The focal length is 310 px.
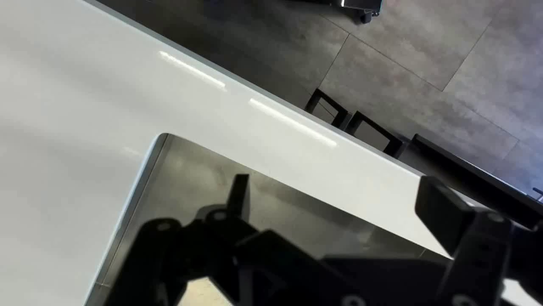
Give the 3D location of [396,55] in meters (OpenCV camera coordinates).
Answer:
(0.481, -0.391, 1.225)

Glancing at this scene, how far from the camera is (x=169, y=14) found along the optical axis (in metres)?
1.118

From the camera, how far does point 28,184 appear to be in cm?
35.5

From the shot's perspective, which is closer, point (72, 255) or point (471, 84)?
point (72, 255)

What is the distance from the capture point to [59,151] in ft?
1.130

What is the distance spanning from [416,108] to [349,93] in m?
0.296

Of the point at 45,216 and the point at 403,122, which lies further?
the point at 403,122

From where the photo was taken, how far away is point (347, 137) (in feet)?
1.210

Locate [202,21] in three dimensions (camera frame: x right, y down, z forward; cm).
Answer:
(-26.1, -48.5, 113.3)

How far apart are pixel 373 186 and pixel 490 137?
50.62 inches

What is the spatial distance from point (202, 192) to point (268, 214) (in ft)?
0.432

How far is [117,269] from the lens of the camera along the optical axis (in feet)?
2.004

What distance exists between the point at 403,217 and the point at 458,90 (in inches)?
43.88

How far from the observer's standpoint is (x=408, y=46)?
1.218 metres

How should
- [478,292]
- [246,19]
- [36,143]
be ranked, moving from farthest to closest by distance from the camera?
[246,19] → [36,143] → [478,292]

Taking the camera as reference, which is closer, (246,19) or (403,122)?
(246,19)

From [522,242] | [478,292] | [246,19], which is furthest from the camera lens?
[246,19]

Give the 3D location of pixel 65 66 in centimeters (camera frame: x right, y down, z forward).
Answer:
(-20.9, -8.8, 31.3)

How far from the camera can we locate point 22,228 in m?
0.375

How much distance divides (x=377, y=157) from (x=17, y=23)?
400 mm

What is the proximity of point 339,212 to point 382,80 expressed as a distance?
824 millimetres

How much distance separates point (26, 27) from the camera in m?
0.298

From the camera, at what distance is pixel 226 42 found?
1162 millimetres
